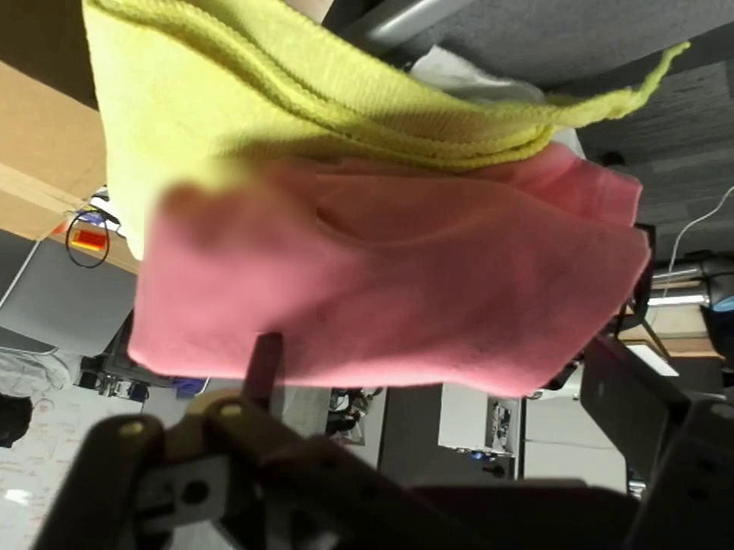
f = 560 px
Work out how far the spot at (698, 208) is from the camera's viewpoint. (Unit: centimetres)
208.9 centimetres
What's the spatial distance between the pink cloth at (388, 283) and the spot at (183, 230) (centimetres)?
6.6 centimetres
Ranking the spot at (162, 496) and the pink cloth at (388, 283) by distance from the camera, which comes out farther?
the pink cloth at (388, 283)
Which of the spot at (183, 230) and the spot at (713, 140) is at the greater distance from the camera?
the spot at (713, 140)
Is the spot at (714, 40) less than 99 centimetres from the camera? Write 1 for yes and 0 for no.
0
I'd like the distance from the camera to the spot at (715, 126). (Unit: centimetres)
170.3 centimetres
